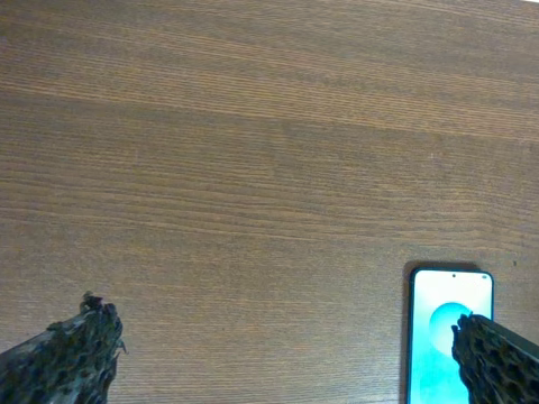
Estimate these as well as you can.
What's the lateral misalignment of the phone relative to the jaws?
(1) 0.141 m left
(2) 0.141 m right
Answer: 2
How much does the wrist need to advance for the fingertips to be even with the phone?
(1) 0.089 m
(2) 0.184 m
Answer: 2
